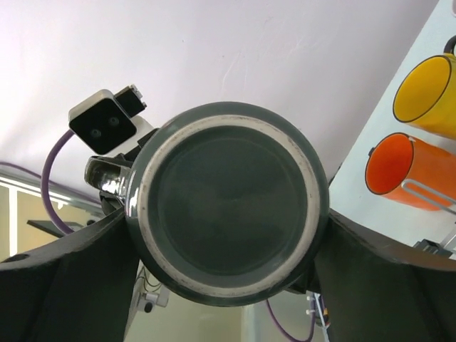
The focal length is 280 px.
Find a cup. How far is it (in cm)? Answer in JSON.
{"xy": [409, 171], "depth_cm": 32.1}
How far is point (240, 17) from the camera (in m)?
0.597
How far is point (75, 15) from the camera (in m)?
0.608
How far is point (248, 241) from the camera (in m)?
0.109
